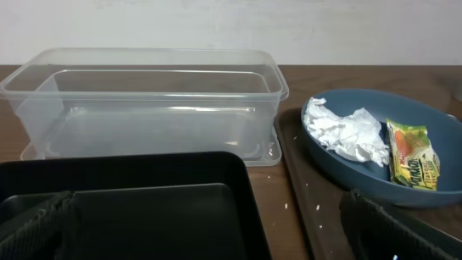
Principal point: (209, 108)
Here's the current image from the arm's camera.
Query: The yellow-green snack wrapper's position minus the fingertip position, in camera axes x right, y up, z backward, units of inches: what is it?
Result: 9.6, -1.3, -9.0
